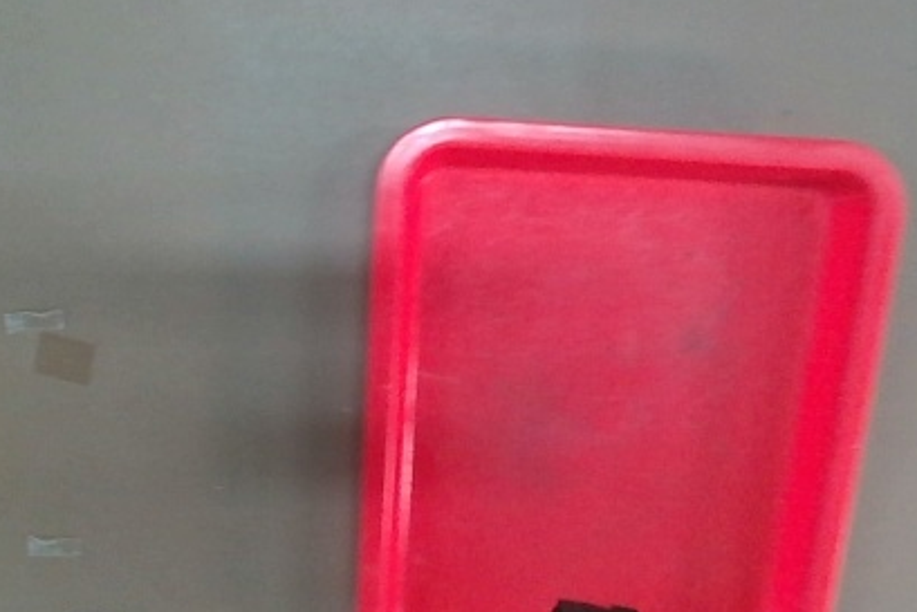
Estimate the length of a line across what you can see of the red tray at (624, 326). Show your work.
Physical size ≈ 26.2 cm
Edges: (369, 416), (862, 443)
Size in the image = √((862 - 369)² + (443 - 416)²) = 494 px
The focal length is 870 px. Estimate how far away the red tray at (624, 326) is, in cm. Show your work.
Distance = focal length × physical size / size in the image = 870 × 26.2 / 494 = 46.1 cm
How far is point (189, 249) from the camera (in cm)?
45.5
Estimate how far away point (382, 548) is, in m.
0.463
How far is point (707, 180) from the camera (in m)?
0.452
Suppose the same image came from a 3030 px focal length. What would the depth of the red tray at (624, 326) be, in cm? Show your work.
Distance = focal length × physical size / size in the image = 3030 × 26.2 / 494 = 160.7 cm
